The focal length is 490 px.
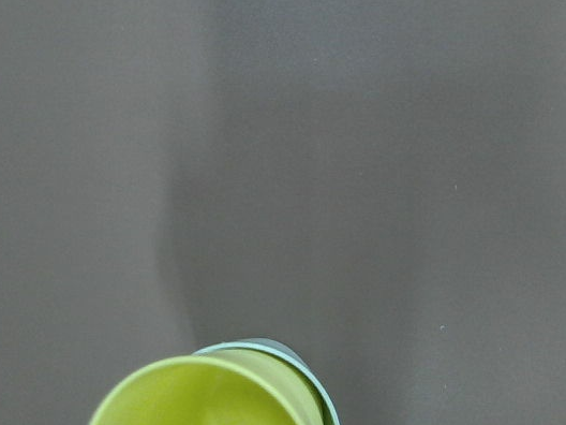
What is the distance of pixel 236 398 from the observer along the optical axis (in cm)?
21.4

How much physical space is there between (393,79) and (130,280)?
18.1 cm

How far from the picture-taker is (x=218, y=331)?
0.902ft

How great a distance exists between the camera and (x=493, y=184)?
260 millimetres

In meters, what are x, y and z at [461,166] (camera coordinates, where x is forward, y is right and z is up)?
(0.261, 0.094, 0.024)

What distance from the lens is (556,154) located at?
256mm

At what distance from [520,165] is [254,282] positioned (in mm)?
153

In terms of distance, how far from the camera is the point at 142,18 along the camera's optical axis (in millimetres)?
268

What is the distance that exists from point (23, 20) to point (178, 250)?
156 millimetres

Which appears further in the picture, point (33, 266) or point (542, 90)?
point (33, 266)

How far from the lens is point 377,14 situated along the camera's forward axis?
0.850ft

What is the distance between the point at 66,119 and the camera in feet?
0.902

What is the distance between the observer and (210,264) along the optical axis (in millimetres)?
274

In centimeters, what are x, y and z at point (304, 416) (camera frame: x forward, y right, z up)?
(16.5, 0.7, -6.8)

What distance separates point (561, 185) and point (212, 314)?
197 mm

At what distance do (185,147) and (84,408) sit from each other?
16.0cm

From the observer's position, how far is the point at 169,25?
26.7 centimetres

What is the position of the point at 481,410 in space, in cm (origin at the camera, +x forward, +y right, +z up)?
(26.7, 10.6, -10.6)

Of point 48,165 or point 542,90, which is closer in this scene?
point 542,90

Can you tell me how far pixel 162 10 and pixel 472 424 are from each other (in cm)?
27.9
